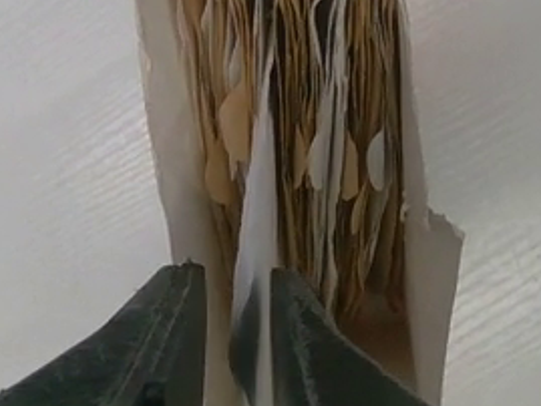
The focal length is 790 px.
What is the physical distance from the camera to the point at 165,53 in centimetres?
17.5

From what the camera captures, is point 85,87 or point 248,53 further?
point 85,87

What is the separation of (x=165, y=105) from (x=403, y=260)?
7.0cm

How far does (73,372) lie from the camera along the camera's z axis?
9.1cm

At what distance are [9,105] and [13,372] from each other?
11.2 cm

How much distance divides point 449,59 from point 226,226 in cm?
13.7

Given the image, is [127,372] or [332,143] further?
[332,143]

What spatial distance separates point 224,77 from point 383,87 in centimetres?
3.7

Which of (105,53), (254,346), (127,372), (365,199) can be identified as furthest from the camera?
(105,53)

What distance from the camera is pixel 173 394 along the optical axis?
9.9cm

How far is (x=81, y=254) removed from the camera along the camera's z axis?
31.6cm

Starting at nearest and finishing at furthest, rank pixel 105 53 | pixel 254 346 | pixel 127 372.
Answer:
pixel 127 372
pixel 254 346
pixel 105 53

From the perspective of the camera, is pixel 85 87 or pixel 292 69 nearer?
pixel 292 69

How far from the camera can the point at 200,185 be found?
7.35 inches

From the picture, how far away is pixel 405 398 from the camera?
0.275 ft

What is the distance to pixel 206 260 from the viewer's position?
186mm

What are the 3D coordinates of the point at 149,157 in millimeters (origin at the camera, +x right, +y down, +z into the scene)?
(-47, -18, 306)

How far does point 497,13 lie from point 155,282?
203mm

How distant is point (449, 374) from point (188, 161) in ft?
0.574

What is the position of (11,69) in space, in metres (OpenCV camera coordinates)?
(-0.101, -0.052, 0.305)

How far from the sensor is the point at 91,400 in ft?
0.271

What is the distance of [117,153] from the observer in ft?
1.009

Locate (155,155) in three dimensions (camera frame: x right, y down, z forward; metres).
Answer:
(-0.026, -0.011, 0.175)
